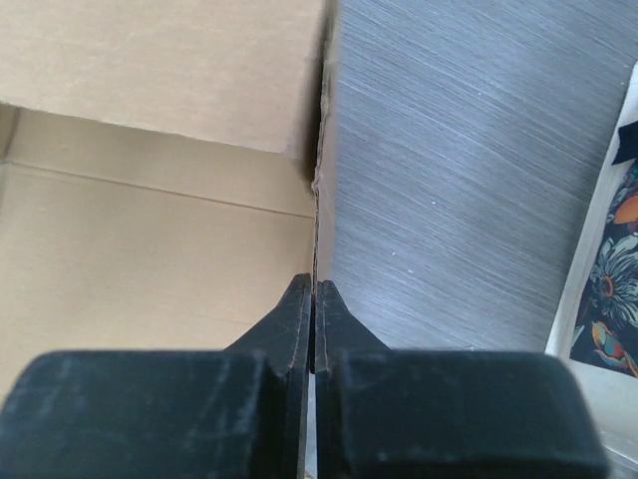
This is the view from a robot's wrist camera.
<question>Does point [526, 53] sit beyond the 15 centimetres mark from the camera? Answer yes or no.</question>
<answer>Yes</answer>
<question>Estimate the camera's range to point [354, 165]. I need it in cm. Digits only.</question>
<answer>33.8</answer>
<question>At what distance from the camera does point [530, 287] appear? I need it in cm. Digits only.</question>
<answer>35.7</answer>
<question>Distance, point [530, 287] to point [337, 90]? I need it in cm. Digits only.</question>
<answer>25.0</answer>
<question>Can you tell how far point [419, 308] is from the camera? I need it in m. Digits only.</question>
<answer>0.346</answer>
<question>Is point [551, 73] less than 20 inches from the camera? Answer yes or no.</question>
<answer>Yes</answer>
